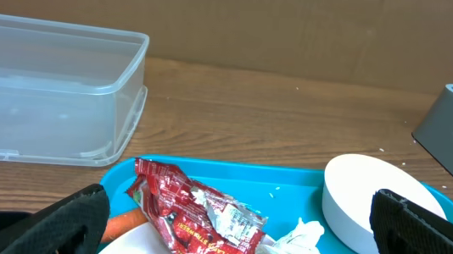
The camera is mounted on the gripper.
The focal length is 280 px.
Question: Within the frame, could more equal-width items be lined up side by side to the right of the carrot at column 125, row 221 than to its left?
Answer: yes

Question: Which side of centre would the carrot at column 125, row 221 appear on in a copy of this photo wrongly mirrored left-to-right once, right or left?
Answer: right

